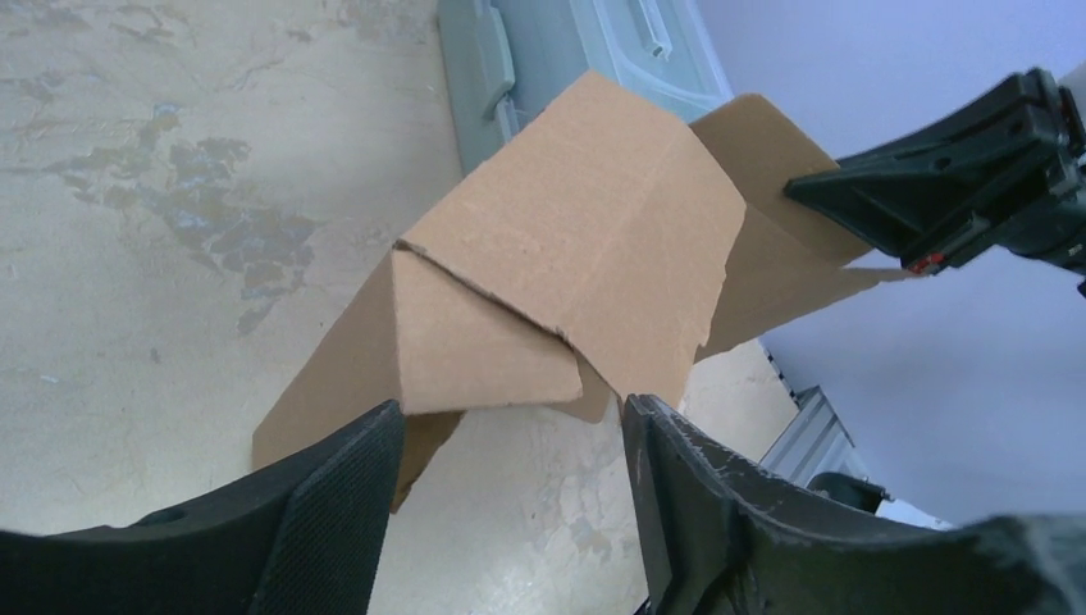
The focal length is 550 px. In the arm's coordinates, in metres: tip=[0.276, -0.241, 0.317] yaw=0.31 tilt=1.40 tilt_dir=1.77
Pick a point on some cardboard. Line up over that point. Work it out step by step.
Cardboard: pixel (552, 295)
Where the gripper would land: (301, 539)
Offset right in the picture ≈ 0.022 m
Offset up in the picture ≈ 0.051 m
Picture right, in the arm's axes = (cos(yaw), sin(yaw)) = (cos(0.31), sin(0.31)) = (0.952, 0.305)
Picture up, in the arm's axes = (-sin(yaw), cos(yaw)) = (-0.305, 0.952)
Move = offset right × picture right + offset up × picture up = 0.022 × (0.952, 0.305) + 0.051 × (-0.305, 0.952) = (0.005, 0.055) m
New position = tip + move = (0.276, -0.241) + (0.005, 0.055) = (0.281, -0.186) m
Distance to move = √(0.005² + 0.055²) = 0.055 m
Lined up before moving (within 0.02 m)? 0.055 ≥ 0.02, so no
